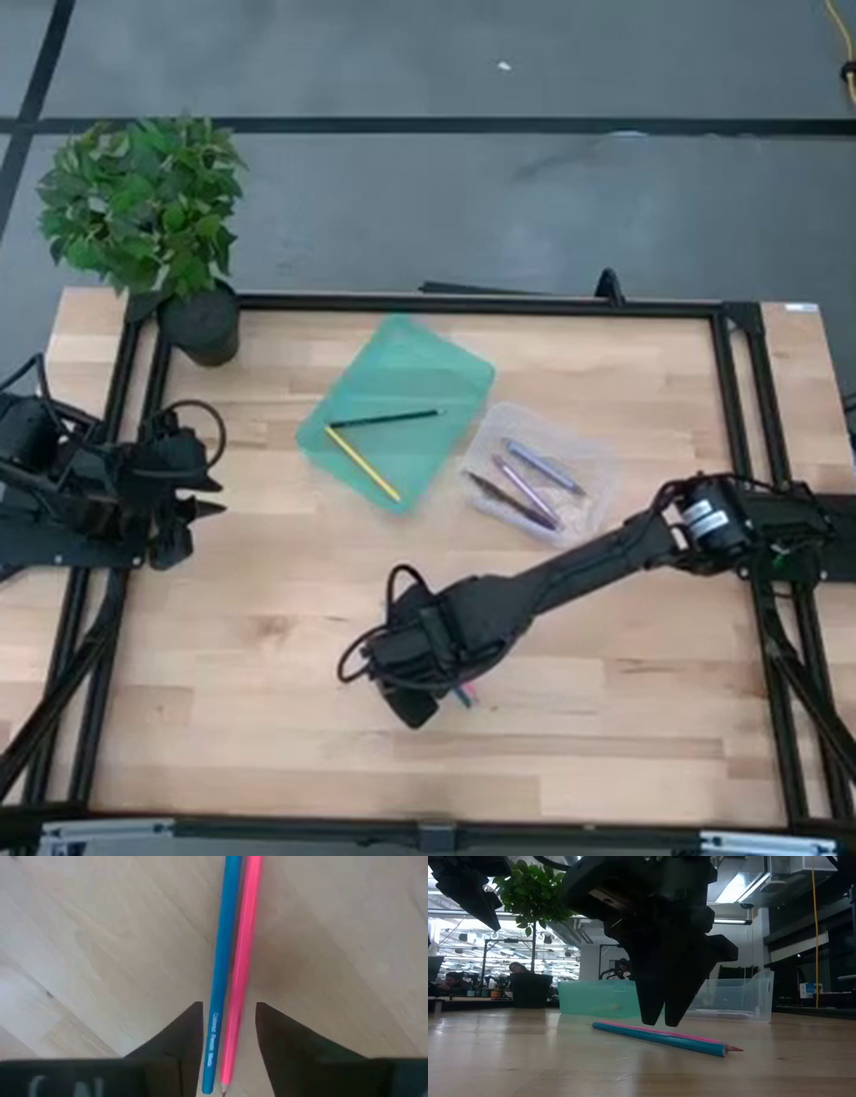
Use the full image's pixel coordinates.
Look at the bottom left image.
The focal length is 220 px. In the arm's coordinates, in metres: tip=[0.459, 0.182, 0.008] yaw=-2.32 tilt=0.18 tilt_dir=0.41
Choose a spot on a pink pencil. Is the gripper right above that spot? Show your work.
Pink pencil: pixel (245, 964)
Where the gripper would land: (233, 1014)
Offset right in the image ~ 0.004 m
Offset up in the image ~ 0.026 m
Image right, in the arm's axes = (cos(yaw), sin(yaw)) = (cos(-2.32), sin(-2.32)) = (-0.681, -0.732)
Image up, in the arm's axes = (-sin(yaw), cos(yaw)) = (0.732, -0.681)
Move = offset right * image right + offset up * image up = 0.004 * (-0.681, -0.732) + 0.026 * (0.732, -0.681) = (0.016, -0.021) m
Target = tip + move = (0.459, 0.182) + (0.016, -0.021) = (0.475, 0.161) m
Length of the move = sqrt(0.016**2 + (-0.021)**2) = 0.026 m
Lined up (within 0.02 m)? 0.026 >= 0.02, so no
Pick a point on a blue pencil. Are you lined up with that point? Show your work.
Blue pencil: pixel (222, 964)
Where the gripper would land: (233, 1014)
Offset right in the image ~ -0.006 m
Offset up in the image ~ 0.026 m
Image right, in the arm's axes = (cos(yaw), sin(yaw)) = (cos(-2.32), sin(-2.32)) = (-0.681, -0.732)
Image up, in the arm's axes = (-sin(yaw), cos(yaw)) = (0.732, -0.681)
Move = offset right * image right + offset up * image up = -0.006 * (-0.681, -0.732) + 0.026 * (0.732, -0.681) = (0.023, -0.013) m
Target = tip + move = (0.459, 0.182) + (0.023, -0.013) = (0.482, 0.169) m
Length of the move = sqrt(0.023**2 + (-0.013)**2) = 0.026 m
Lined up (within 0.02 m)? 0.026 >= 0.02, so no
